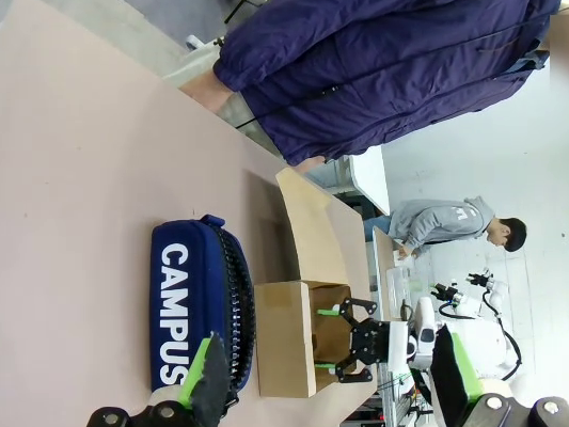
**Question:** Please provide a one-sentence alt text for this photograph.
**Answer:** A robotic gripper reaches towards an open cardboard box beside a navy case on a table, with people standing nearby.

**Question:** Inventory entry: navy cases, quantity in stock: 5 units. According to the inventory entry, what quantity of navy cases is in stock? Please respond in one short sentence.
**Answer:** The quantity of navy cases in stock is 5 units.

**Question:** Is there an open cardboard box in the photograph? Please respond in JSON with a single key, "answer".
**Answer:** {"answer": "yes"}

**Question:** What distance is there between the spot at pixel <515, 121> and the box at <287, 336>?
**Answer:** Around 3076 mm.

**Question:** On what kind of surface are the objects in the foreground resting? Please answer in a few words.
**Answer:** A plain, light-coloured tabletop.

